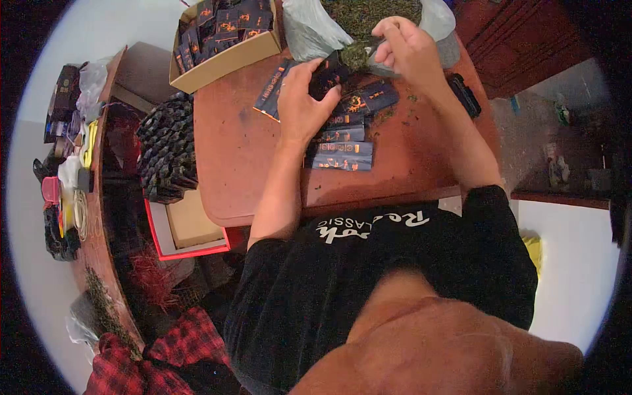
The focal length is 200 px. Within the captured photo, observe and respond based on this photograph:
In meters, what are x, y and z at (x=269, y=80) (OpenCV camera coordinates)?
(-0.103, -0.250, 0.378)

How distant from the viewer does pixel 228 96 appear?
40.0 cm

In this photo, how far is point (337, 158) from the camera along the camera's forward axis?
0.375m

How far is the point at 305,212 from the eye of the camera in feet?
1.361

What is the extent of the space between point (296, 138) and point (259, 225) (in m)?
0.176

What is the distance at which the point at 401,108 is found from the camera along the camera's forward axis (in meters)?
0.367

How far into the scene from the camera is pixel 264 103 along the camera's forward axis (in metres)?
0.385

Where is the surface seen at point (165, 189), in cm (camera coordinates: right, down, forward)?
(-48.1, -2.2, 51.0)

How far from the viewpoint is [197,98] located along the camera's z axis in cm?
41.9

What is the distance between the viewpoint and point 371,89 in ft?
1.125

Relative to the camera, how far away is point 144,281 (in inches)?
26.58

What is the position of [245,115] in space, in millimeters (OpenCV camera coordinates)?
(-156, -177, 397)

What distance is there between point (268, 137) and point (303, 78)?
6.46 inches

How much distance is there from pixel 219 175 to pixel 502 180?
589mm

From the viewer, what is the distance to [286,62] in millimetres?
359
